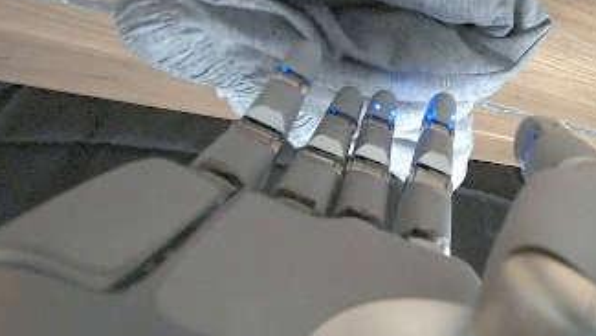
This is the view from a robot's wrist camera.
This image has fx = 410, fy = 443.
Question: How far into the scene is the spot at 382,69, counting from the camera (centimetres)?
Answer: 17.7cm

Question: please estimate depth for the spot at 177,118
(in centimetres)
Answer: 58.3cm

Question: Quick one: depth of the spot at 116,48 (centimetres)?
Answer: 36.9cm

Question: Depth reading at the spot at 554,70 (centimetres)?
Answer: 29.9cm

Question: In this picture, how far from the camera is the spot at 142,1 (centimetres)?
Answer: 20.1cm

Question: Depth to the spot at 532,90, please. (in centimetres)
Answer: 35.1cm

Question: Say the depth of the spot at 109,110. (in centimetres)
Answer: 56.3cm

